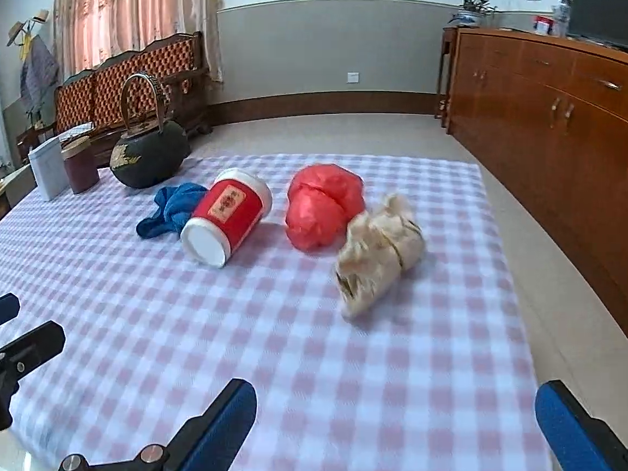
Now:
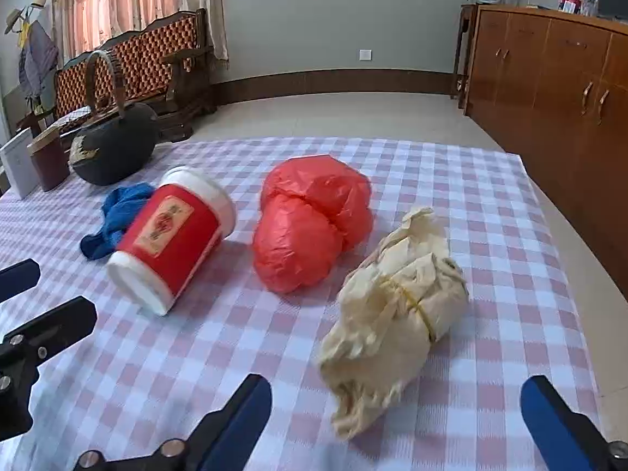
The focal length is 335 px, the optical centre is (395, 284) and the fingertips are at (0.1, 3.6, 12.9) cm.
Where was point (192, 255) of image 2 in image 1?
[244, 226]
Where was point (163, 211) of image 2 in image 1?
[226, 194]
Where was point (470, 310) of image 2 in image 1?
[428, 256]
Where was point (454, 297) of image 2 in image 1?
[414, 241]
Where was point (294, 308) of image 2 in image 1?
[314, 258]
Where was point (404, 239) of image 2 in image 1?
[384, 212]
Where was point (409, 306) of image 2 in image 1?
[387, 243]
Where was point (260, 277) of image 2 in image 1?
[290, 240]
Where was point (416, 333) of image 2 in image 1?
[391, 257]
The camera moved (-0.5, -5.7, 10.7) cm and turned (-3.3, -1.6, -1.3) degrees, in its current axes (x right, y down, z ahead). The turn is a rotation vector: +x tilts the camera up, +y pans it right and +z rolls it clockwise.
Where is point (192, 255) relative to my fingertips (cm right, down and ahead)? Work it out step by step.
Match in image 1: (244, 226)
Lens distortion: too large to triangulate
Estimated depth ≈ 17.8 cm
Right of the camera ≈ -12.4 cm
Down from the camera ≈ -1.8 cm
Offset = (right, down, depth) - fingertips = (-12.4, -1.8, 17.8) - (0.1, 3.6, 12.9) = (-12.5, -5.4, 4.9) cm
Would closing now pinch that exact spot? no
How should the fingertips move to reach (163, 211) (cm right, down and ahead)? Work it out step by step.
Match in image 1: (226, 194)
Lens distortion: too large to triangulate
Estimated depth ≈ 16.3 cm
Right of the camera ≈ -14.0 cm
Down from the camera ≈ -4.4 cm
Offset = (right, down, depth) - fingertips = (-14.0, -4.4, 16.3) - (0.1, 3.6, 12.9) = (-14.1, -8.0, 3.4) cm
Would closing now pinch that exact spot? no
